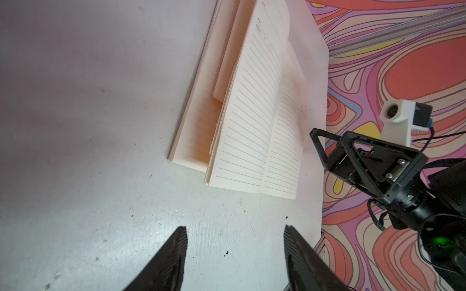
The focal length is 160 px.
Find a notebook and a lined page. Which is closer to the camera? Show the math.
Notebook: pixel (240, 137), depth ~ 18.1 cm
Lined page: pixel (285, 149), depth ~ 35.8 cm
Depths: 18.1 < 35.8
Closer: notebook
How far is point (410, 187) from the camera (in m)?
0.240
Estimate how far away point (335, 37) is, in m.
0.632
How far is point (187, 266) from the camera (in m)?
0.187
